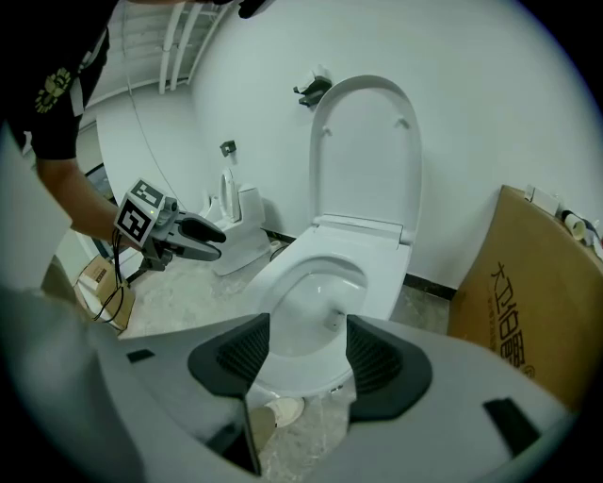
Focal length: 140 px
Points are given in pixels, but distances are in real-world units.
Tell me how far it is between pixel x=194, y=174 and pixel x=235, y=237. About 72.7 inches.
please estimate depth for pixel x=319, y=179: About 21.3 inches.
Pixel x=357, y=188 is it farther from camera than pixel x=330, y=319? No.
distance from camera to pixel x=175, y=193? About 69.5 inches.
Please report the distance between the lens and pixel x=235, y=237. About 43.6 inches.
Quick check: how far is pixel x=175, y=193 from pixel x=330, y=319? About 107.1 inches.
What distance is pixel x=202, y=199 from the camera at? About 82.2 inches.
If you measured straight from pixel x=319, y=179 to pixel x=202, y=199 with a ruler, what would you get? About 95.6 inches.
